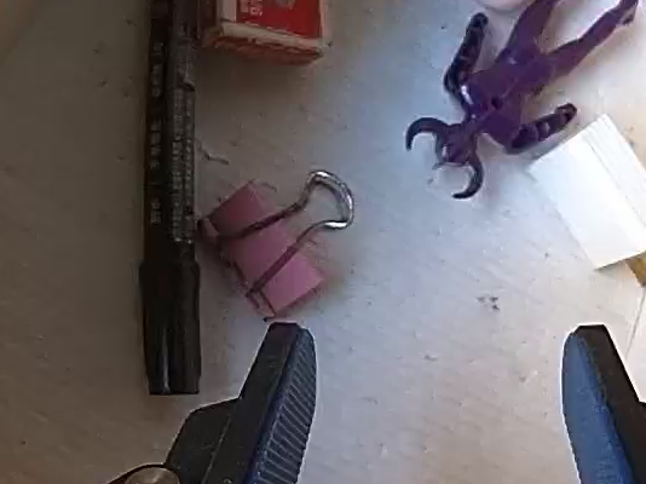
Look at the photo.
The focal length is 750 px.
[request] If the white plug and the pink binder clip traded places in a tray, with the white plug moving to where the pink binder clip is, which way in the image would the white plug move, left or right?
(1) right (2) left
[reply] (2)
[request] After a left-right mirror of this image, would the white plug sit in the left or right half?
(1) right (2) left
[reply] (2)
